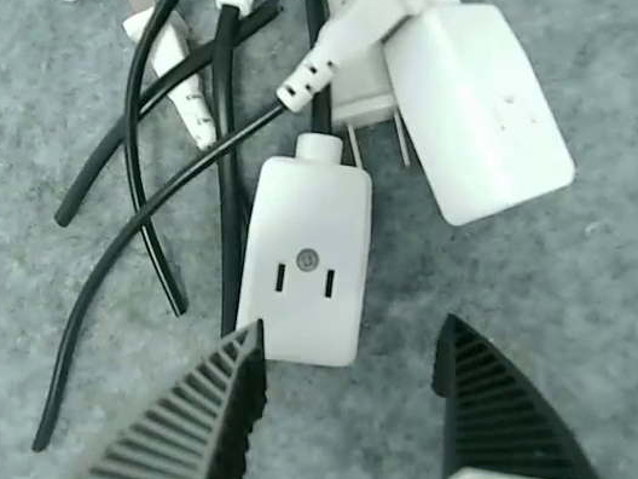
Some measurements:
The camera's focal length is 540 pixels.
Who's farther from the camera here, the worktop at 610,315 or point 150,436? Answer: The worktop at 610,315.
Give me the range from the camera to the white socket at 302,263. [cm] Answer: Approx. 13.3cm.
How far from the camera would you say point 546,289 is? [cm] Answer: Approx. 14.2cm.
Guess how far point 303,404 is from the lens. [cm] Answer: Approx. 15.2cm.
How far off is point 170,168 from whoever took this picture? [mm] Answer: Approx. 165mm.
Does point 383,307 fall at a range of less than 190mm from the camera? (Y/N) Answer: Y.
